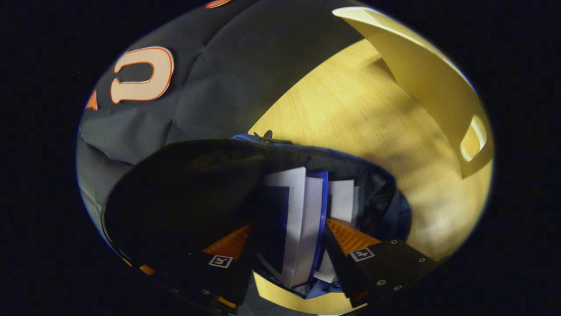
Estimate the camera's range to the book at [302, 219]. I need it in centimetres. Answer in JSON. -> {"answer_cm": 10.6}
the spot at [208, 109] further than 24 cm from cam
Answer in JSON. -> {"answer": true}
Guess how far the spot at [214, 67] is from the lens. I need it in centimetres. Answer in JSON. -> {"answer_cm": 26.0}
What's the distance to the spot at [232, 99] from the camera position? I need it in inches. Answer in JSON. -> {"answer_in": 15.8}
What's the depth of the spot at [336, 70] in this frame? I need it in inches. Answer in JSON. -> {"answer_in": 11.0}
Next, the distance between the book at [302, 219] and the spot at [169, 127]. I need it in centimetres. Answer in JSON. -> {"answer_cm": 57.0}
